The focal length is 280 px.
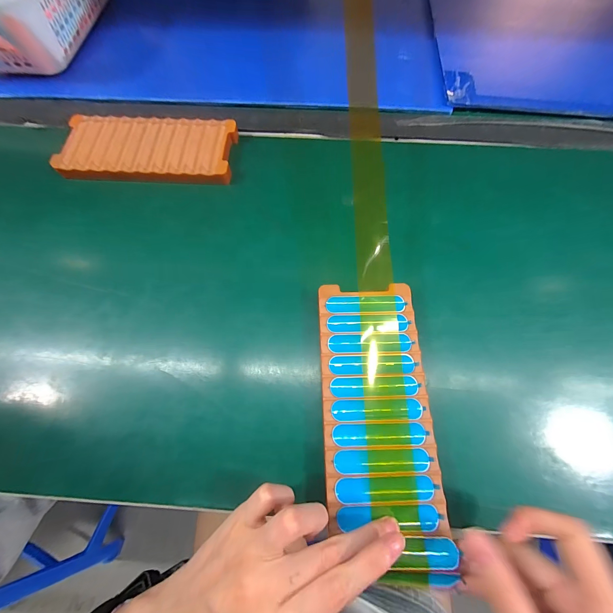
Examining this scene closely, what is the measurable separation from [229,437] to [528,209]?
33.5 centimetres

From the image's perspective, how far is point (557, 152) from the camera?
0.300 meters

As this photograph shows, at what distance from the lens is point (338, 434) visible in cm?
19.2

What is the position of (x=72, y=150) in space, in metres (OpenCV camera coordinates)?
(-0.241, -0.161, 0.290)

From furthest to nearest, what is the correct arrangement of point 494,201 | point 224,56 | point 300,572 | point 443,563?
point 224,56 > point 494,201 > point 443,563 > point 300,572

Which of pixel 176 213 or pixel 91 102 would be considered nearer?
pixel 176 213

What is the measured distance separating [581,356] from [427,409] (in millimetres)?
138

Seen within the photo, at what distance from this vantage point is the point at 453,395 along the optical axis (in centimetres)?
21.3

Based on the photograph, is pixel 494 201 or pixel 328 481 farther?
pixel 494 201

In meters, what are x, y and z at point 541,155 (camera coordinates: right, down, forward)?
(0.250, -0.161, 0.300)

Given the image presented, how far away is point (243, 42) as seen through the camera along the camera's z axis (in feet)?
1.302

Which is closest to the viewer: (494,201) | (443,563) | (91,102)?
(443,563)

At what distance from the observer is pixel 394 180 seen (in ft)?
0.928

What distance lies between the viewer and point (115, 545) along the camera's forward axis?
2.445ft

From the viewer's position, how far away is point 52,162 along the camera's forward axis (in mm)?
280

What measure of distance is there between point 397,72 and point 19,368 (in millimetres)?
495

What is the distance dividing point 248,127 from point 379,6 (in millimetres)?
285

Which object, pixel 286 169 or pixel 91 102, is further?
pixel 91 102

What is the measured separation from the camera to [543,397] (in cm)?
21.1

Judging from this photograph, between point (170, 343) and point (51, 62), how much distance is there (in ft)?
1.269

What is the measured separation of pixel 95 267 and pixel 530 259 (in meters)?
0.385

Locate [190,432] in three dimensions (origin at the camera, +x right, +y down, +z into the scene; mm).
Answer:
(-85, 92, 205)

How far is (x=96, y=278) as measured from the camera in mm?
247
